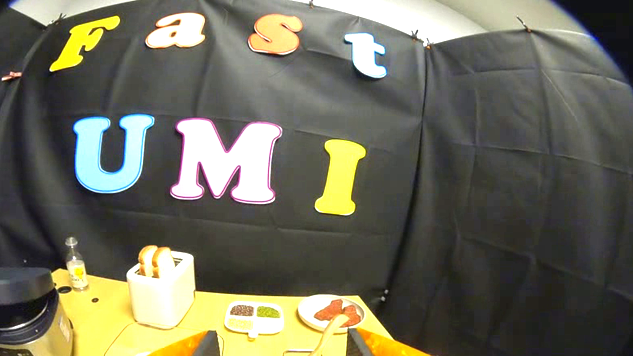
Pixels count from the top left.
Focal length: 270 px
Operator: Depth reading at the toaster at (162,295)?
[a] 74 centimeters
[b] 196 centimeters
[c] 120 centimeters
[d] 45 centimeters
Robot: [d] 45 centimeters
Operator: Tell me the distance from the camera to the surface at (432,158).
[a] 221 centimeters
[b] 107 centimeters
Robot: [b] 107 centimeters
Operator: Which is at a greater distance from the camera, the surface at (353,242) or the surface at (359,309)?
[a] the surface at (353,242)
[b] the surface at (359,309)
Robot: [a] the surface at (353,242)
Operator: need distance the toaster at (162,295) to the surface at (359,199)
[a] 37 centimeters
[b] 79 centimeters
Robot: [b] 79 centimeters
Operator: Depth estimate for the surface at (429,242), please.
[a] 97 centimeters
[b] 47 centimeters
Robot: [a] 97 centimeters
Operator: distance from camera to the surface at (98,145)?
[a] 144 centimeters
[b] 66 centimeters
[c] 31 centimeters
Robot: [b] 66 centimeters
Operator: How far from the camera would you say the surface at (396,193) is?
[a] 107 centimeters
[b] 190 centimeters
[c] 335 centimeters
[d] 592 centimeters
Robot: [a] 107 centimeters
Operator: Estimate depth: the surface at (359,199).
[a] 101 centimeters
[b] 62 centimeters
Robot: [a] 101 centimeters
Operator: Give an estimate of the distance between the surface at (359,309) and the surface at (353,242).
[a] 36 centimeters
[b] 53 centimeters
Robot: [a] 36 centimeters
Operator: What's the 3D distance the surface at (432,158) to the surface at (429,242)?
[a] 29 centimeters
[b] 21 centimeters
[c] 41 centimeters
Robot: [c] 41 centimeters
